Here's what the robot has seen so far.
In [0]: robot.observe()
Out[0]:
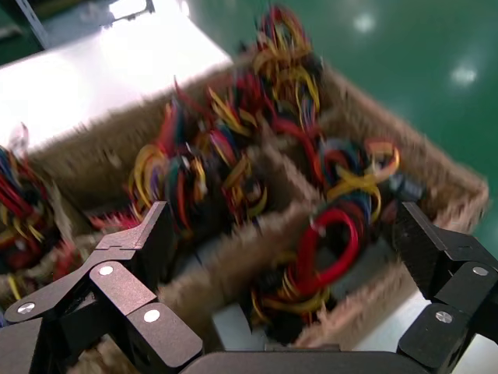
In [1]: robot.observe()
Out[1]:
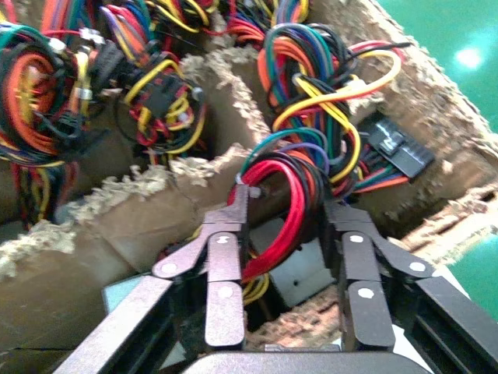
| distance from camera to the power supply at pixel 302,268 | 9.9 inches. |
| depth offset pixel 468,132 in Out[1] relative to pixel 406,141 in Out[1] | -1.1 inches. |
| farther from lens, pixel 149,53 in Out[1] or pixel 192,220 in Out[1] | Pixel 192,220 in Out[1]. |
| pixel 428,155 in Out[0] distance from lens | 10.9 inches. |
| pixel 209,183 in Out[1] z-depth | 7.2 inches. |
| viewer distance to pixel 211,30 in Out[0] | 79.4 inches. |
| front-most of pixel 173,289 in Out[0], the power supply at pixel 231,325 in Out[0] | Pixel 173,289 in Out[0]. |
